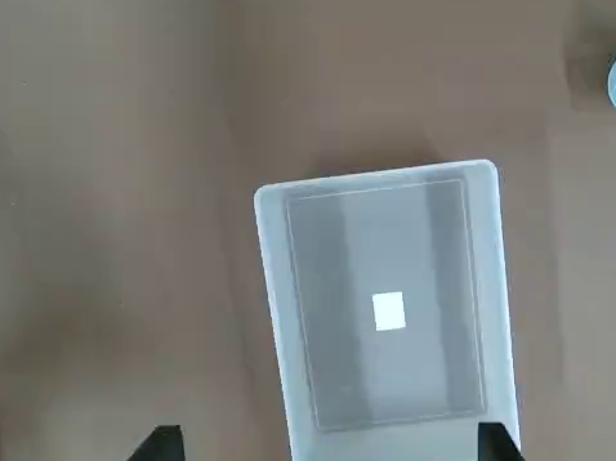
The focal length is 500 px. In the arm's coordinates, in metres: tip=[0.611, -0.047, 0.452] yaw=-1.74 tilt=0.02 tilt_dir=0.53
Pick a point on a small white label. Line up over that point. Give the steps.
Small white label: pixel (388, 304)
Spot straight below the gripper: (361, 260)
Gap right in the picture ≈ 0.031 m
Gap up in the picture ≈ -0.052 m
Picture right, in the arm's axes = (cos(yaw), sin(yaw)) = (cos(-1.74), sin(-1.74)) = (-0.168, -0.986)
Picture up, in the arm's axes = (-sin(yaw), cos(yaw)) = (0.986, -0.168)
Move = gap right × picture right + gap up × picture up = 0.031 × (-0.168, -0.986) + (-0.052) × (0.986, -0.168) = (-0.056, -0.022) m
New position = tip + move = (0.611, -0.047) + (-0.056, -0.022) = (0.555, -0.069) m
Distance to move = √((-0.056)² + (-0.022)²) = 0.060 m
Lined up before the move (within 0.02 m)? 0.060 ≥ 0.02, so no
